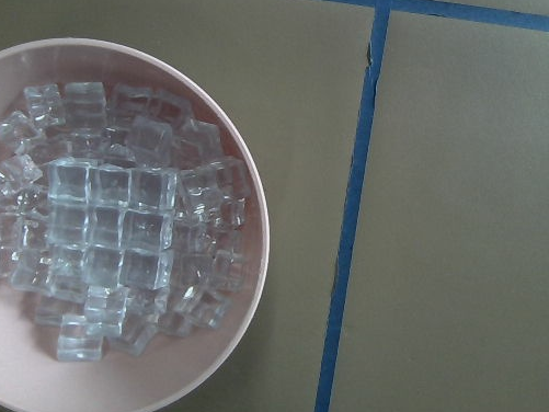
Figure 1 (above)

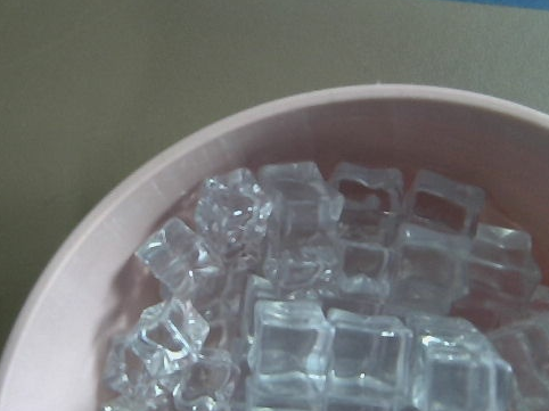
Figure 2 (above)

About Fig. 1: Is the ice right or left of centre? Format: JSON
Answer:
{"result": "left"}
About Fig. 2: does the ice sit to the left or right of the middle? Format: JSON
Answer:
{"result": "right"}
